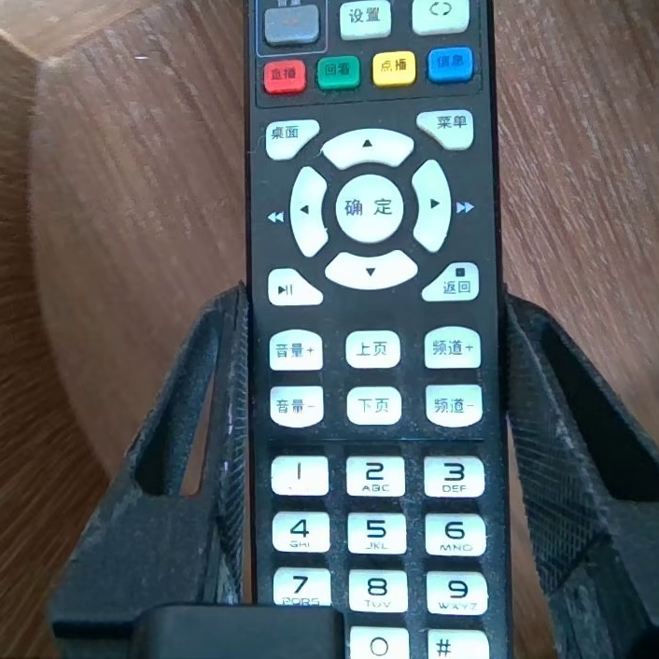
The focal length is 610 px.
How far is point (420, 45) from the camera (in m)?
0.108
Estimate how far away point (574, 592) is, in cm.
7.8
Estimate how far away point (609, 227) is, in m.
0.196
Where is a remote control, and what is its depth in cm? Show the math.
Location: (372, 218)
Endpoints: (251, 325), (499, 320)
Size in the image = √((499 − 251)² + (325 − 320)²) = 248 px
True size ≈ 4.4 cm
Distance = focal length × true size / size in the image = 610 × 4.4 / 248 = 10.8 cm
